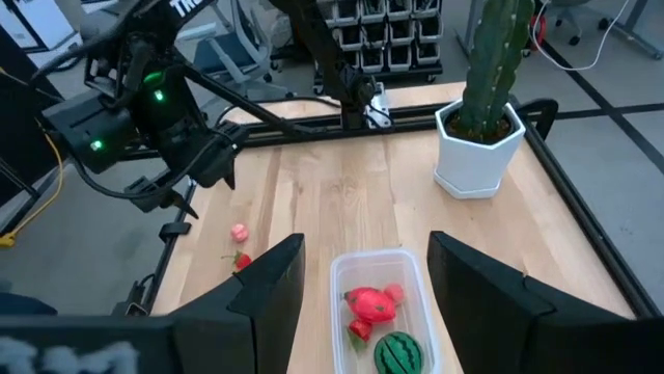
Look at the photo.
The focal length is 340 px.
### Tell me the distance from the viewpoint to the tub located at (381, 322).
18.4 in.

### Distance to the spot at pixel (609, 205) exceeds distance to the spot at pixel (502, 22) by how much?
44.3 in.

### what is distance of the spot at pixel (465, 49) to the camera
102.5 in.

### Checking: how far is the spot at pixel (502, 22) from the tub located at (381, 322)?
16.9 in.

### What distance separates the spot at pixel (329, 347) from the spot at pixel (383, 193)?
11.9 in.

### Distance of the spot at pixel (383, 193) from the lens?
26.0 in.

